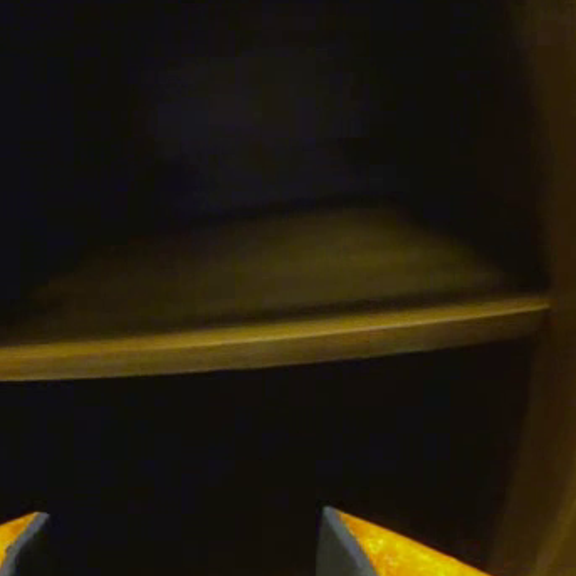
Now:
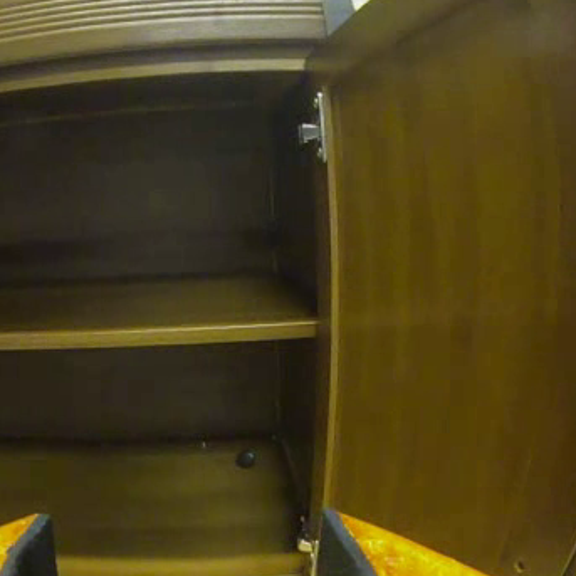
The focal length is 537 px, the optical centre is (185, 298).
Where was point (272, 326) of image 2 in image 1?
[460, 324]
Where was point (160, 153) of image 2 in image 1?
[223, 44]
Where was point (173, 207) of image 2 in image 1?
[254, 116]
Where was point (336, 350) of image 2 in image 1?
out of view
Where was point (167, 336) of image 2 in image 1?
[254, 353]
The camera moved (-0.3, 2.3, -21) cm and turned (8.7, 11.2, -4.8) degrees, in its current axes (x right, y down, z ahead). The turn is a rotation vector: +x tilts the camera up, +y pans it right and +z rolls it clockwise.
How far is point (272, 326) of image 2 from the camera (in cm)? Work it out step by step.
Match in image 1: (460, 324)
Lens distortion: too large to triangulate
Depth ~ 40.7 cm
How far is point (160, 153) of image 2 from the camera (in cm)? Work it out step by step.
Match in image 1: (223, 44)
Lens distortion: too large to triangulate
Depth ~ 69.0 cm
